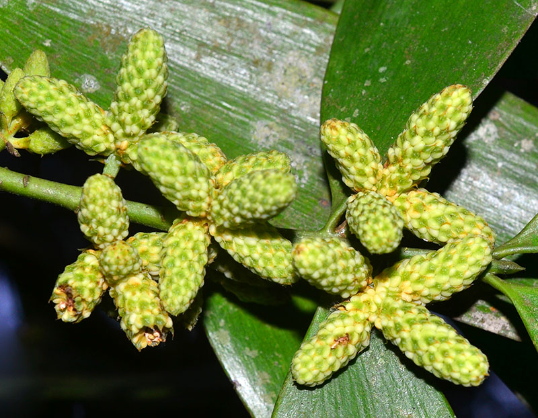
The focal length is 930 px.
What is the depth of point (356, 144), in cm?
10.2
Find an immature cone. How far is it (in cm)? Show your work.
Position in the image: (436, 271)
Edges: (378, 293), (491, 253)
Span in pixels = √((491 - 378)² + (293 - 253)²) = 120 px
Physical span ≈ 1.3 cm
Distance from the camera = focal length × physical span / span in pixels = 930 × 1.3 / 120 = 10.1 cm
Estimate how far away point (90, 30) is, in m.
0.119
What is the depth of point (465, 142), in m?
0.124
